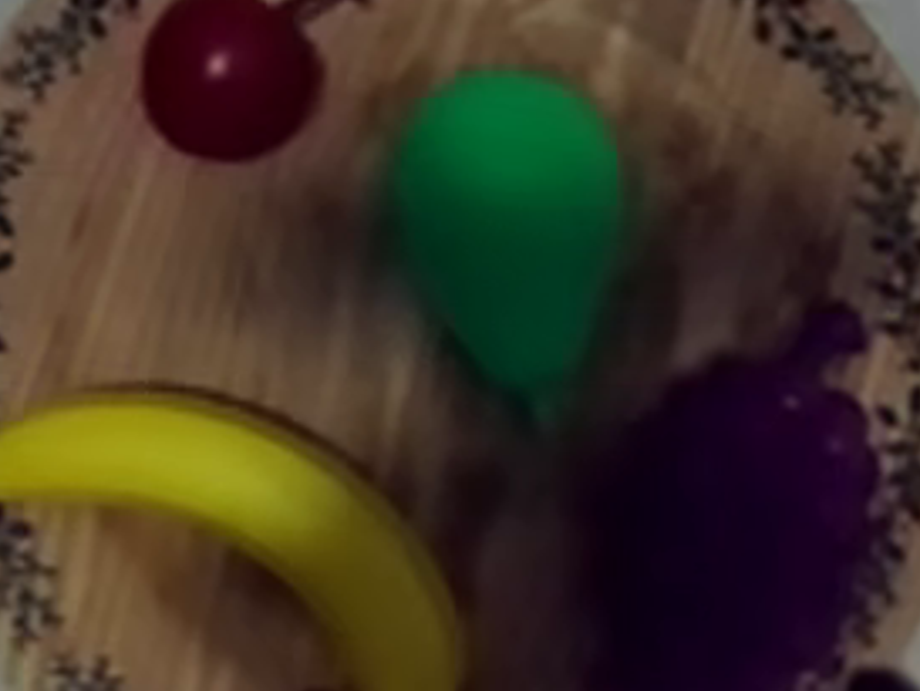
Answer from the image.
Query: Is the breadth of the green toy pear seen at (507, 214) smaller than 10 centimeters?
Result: yep
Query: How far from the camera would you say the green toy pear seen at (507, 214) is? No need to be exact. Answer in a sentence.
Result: Measured from the camera, the green toy pear seen at (507, 214) is 32 centimeters away.
